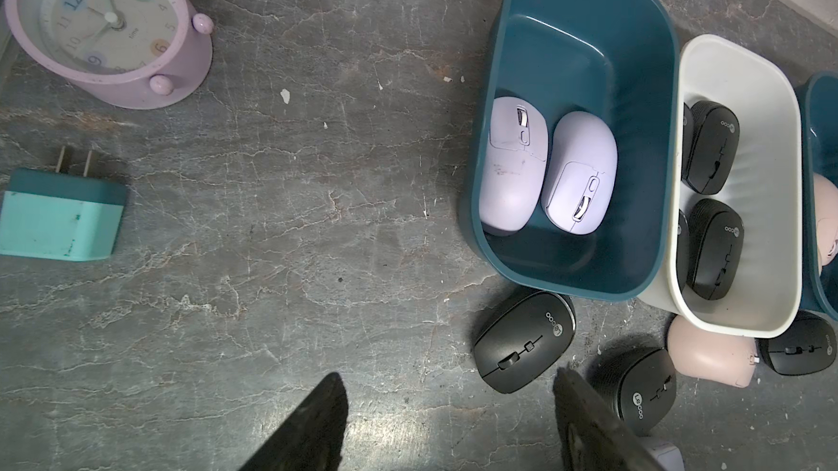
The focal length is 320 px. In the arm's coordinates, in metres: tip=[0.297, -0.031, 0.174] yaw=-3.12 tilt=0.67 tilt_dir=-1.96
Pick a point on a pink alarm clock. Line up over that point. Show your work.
Pink alarm clock: at (104, 19)
Spot straight below the gripper: (388, 312)
Offset right in the image ≈ -0.176 m
Offset up in the image ≈ 0.174 m
Image right, in the arm's axes = (cos(yaw), sin(yaw)) = (cos(-3.12), sin(-3.12)) = (-1.000, -0.022)
Image up, in the arm's axes = (-sin(yaw), cos(yaw)) = (0.022, -1.000)
Move = offset right × image right + offset up × image up = -0.176 × (-1.000, -0.022) + 0.174 × (0.022, -1.000) = (0.180, -0.170) m
New position = tip + move = (0.297, -0.031) + (0.180, -0.170) = (0.477, -0.201) m
Length of the move = √(0.180² + (-0.170)²) = 0.248 m
Lined up to begin with (within 0.02 m)? 0.248 ≥ 0.02, so no
